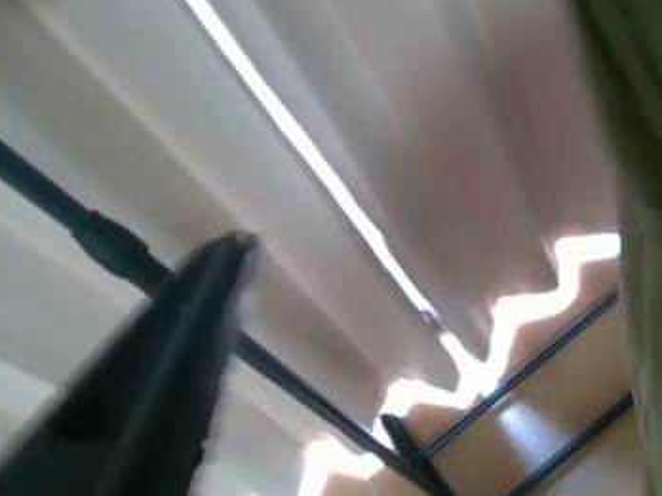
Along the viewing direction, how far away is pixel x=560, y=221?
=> 97.6 centimeters.
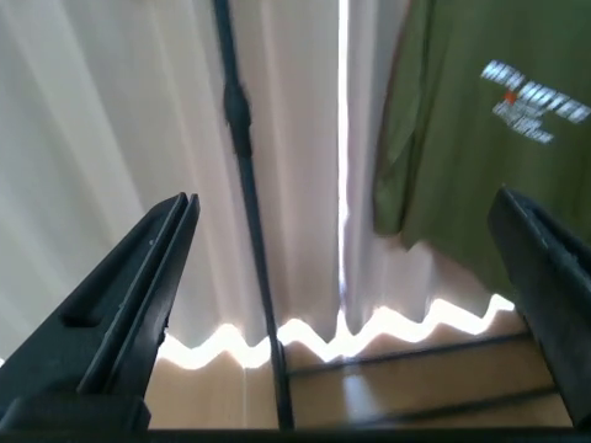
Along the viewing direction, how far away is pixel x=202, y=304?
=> 101.4 centimeters.
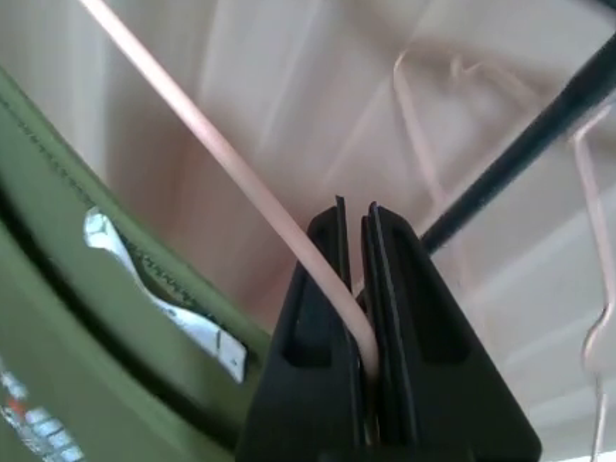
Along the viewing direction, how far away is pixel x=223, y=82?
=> 52.6 centimeters.
